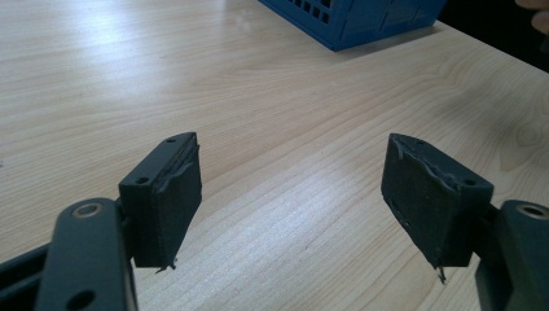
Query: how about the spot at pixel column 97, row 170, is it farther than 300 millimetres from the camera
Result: No
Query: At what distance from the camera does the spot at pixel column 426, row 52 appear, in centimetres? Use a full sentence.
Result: Along the camera's viewing axis, the spot at pixel column 426, row 52 is 39.5 centimetres out.
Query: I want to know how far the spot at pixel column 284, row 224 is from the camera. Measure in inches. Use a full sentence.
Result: Measured from the camera, the spot at pixel column 284, row 224 is 7.1 inches away.
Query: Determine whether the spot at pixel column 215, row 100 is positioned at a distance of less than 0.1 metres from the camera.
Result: No
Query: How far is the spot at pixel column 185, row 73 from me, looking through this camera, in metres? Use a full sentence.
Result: Along the camera's viewing axis, the spot at pixel column 185, row 73 is 0.274 metres out.
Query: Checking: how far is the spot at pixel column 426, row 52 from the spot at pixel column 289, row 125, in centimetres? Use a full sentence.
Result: distance from the spot at pixel column 426, row 52 to the spot at pixel column 289, row 125 is roughly 27.7 centimetres
